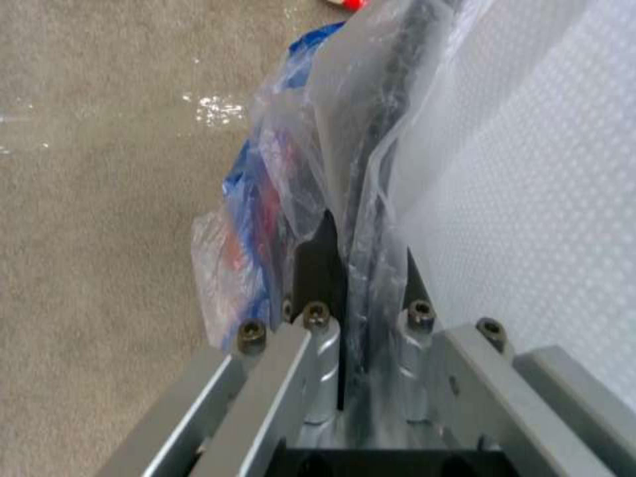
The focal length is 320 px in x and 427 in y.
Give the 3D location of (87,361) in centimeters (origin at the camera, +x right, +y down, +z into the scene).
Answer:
(-26.0, 10.4, 36.4)

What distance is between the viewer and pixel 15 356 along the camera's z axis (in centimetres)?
33.7

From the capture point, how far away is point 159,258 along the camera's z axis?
0.400m

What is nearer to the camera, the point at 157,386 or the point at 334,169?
the point at 334,169

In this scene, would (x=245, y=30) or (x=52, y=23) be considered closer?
(x=52, y=23)

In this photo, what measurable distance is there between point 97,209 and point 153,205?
0.058 meters

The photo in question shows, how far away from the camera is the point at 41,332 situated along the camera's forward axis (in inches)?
13.64

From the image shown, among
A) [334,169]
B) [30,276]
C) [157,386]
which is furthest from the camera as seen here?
[157,386]

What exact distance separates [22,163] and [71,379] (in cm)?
18.3

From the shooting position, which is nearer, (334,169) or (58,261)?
(334,169)

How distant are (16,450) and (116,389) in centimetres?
9.4

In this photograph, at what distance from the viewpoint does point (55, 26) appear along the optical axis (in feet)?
1.182

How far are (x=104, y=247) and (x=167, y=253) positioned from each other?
2.65 inches

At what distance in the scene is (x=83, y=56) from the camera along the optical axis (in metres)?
0.370

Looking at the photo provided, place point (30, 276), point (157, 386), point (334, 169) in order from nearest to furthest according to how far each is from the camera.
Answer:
point (334, 169)
point (30, 276)
point (157, 386)

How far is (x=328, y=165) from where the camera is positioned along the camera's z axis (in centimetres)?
12.4

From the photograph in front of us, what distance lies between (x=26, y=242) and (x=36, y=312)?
5.7 centimetres

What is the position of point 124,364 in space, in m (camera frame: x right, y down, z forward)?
(-0.227, 0.111, 0.380)

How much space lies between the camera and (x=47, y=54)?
1.168 feet

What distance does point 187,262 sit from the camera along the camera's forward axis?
413 millimetres

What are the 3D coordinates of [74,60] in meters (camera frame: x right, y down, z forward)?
(-0.276, -0.152, 0.366)

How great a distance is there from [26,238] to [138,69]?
187 mm

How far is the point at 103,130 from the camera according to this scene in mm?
376
